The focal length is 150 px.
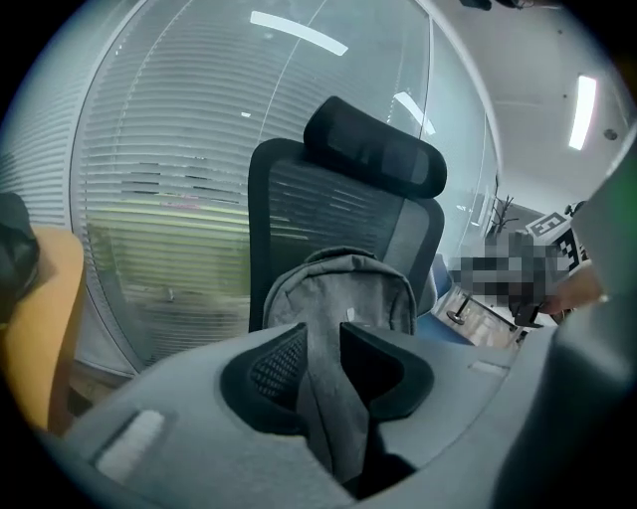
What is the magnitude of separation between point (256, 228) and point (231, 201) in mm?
126

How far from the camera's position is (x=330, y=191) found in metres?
0.335

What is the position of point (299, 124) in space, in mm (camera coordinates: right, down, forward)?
(-49, -321, 306)

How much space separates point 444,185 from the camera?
11.66 inches

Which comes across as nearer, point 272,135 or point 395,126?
point 272,135

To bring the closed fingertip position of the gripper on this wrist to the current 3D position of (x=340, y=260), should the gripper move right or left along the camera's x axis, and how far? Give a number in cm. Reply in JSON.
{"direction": "right", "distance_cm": 2.9}

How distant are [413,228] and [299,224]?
13.23 inches

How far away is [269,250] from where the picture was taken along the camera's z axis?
0.962 feet

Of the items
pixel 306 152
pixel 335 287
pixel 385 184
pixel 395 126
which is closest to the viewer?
pixel 335 287

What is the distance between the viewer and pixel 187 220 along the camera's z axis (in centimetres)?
28.6

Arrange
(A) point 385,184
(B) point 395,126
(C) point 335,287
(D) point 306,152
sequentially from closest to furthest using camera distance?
(C) point 335,287
(D) point 306,152
(A) point 385,184
(B) point 395,126

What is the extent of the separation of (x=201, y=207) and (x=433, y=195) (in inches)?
22.83

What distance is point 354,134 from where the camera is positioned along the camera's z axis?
26.5cm

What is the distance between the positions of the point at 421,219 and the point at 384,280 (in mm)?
264

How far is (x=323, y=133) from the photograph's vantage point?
0.801 feet

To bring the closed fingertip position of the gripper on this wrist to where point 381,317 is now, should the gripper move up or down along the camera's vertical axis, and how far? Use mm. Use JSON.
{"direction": "down", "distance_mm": 80}

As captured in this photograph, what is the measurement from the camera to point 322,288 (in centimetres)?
23.6

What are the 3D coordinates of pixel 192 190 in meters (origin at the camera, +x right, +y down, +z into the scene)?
(-0.287, -0.144, 0.268)

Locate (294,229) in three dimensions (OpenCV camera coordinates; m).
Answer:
(-0.056, -0.054, 0.333)

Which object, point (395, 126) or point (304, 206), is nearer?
point (304, 206)

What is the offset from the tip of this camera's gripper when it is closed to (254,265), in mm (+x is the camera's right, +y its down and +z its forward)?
(-134, -28, 170)

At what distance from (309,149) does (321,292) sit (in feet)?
0.891

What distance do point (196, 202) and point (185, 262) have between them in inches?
6.34

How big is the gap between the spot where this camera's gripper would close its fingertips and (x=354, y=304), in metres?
0.170

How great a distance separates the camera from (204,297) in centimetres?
36.8

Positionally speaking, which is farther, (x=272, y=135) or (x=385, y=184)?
(x=385, y=184)

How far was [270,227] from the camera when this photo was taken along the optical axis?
305 millimetres
